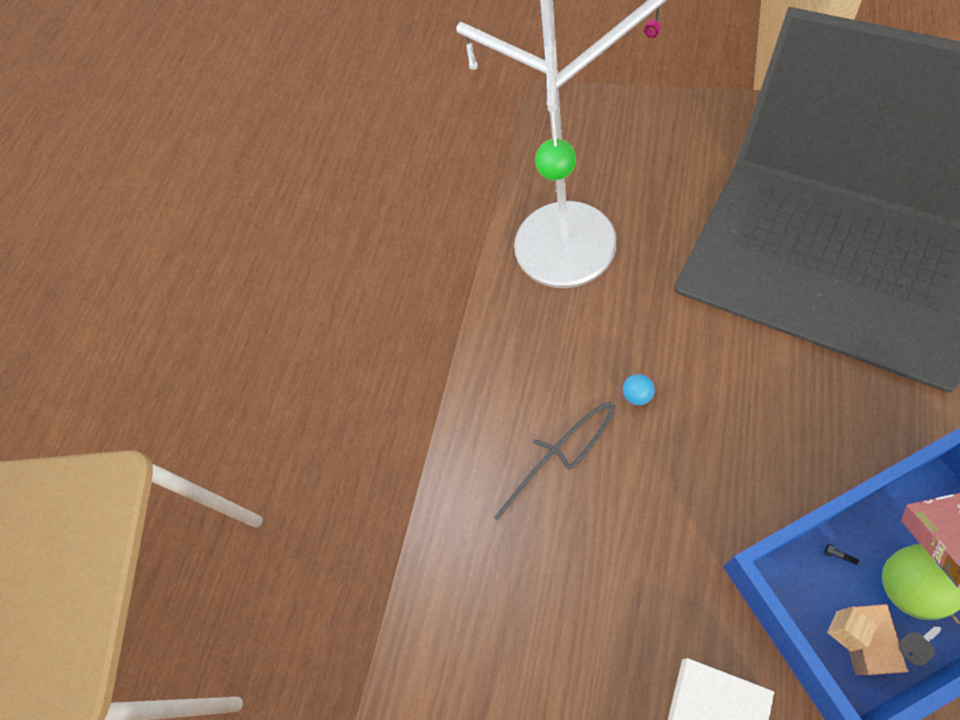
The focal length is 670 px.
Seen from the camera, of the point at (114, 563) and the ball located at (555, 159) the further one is the point at (114, 563).
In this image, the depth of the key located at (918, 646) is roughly 26 inches.
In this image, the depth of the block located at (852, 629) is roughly 26 inches.
